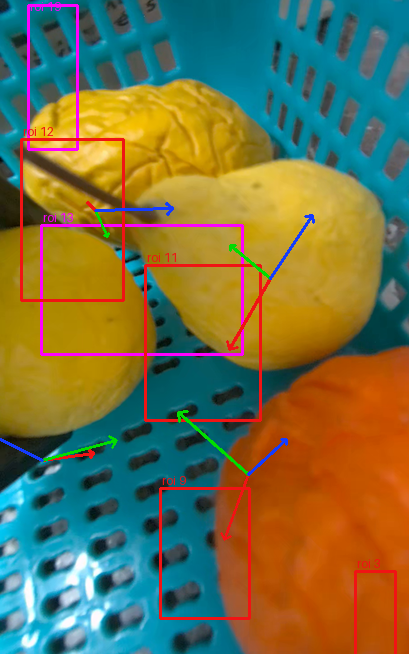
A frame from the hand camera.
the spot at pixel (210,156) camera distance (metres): 0.092
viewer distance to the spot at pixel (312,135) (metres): 0.097
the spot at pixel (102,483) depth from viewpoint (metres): 0.095
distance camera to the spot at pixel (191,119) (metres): 0.090
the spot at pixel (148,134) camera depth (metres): 0.089
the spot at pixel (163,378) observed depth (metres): 0.106
